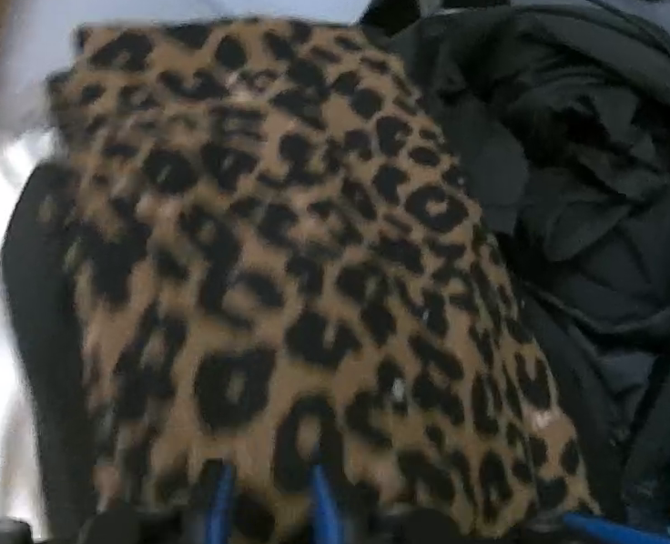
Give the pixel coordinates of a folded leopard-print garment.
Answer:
[303, 262]

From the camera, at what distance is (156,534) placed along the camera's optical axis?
0.326ft

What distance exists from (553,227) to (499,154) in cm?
5.5

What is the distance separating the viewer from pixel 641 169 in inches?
13.37

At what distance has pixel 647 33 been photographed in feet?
1.159

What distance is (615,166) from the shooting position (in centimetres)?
34.4

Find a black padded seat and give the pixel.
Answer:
(35, 317)

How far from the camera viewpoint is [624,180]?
341 millimetres

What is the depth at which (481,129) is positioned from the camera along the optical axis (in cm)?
38.8

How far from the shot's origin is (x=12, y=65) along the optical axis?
12.39 inches

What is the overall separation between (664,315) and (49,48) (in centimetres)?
34.6

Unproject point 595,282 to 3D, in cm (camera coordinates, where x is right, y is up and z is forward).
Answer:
(14.4, -0.5, 35.5)

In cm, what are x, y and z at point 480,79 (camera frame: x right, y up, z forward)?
(8.5, 11.1, 37.8)

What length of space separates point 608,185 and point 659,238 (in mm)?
40

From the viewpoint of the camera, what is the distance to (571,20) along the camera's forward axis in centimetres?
34.5
